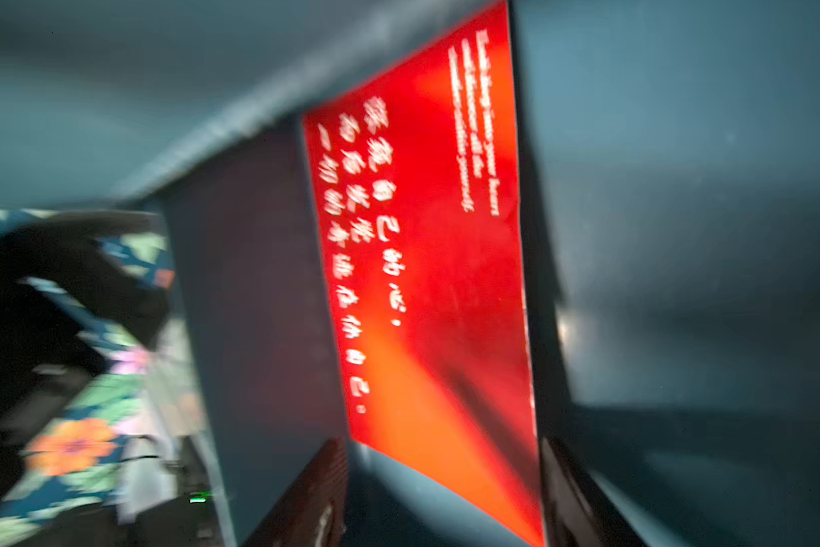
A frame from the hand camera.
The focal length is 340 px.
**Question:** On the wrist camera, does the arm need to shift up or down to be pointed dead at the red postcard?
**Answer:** up

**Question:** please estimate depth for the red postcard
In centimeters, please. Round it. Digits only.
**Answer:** 11

